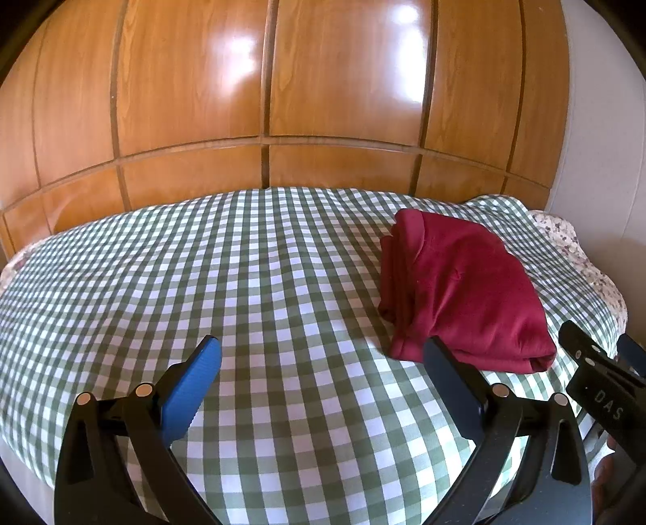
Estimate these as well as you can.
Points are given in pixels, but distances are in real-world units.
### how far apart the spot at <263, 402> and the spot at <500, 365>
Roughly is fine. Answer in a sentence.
The spot at <263, 402> and the spot at <500, 365> are 260 mm apart.

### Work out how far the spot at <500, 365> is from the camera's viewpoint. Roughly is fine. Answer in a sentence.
The spot at <500, 365> has a depth from the camera of 219 mm.

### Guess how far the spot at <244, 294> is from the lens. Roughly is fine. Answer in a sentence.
From the viewpoint of this photo, the spot at <244, 294> is 307 mm away.

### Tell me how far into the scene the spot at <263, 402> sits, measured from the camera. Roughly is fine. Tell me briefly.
The depth of the spot at <263, 402> is 193 mm.

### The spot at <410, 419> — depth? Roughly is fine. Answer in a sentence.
The estimated depth of the spot at <410, 419> from the camera is 182 mm.

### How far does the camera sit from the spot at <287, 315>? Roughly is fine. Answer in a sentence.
In this image, the depth of the spot at <287, 315> is roughly 281 mm.

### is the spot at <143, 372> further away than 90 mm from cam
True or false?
True

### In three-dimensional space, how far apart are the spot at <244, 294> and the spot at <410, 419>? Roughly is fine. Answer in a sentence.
The straight-line distance between the spot at <244, 294> and the spot at <410, 419> is 240 mm.

